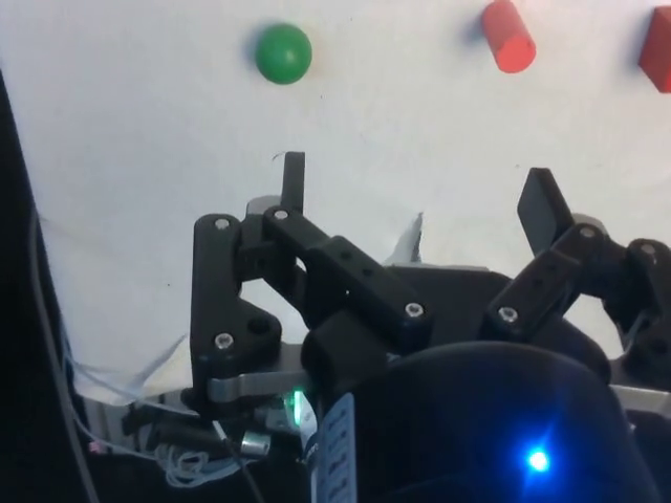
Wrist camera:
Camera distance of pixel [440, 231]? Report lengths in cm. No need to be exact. About 66 centimeters
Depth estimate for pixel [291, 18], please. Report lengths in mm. About 494 millimeters
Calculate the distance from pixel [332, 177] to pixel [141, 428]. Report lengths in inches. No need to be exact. About 20 inches
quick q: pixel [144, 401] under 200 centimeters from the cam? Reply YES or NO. YES
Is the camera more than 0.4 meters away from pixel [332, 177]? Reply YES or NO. YES
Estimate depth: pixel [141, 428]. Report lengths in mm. About 898 millimeters
